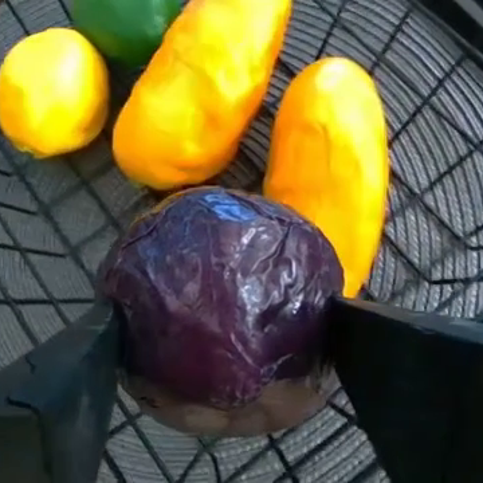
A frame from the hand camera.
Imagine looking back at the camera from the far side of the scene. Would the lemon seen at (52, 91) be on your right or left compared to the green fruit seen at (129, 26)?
right

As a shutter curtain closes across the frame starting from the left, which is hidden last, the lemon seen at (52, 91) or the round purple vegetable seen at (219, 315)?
the round purple vegetable

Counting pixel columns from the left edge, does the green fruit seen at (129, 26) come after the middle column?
no

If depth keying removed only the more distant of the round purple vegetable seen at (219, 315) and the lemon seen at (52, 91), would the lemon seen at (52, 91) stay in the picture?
no

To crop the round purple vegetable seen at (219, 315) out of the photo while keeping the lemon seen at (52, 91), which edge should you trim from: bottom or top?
bottom

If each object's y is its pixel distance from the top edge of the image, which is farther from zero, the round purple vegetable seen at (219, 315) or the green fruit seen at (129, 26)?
the round purple vegetable

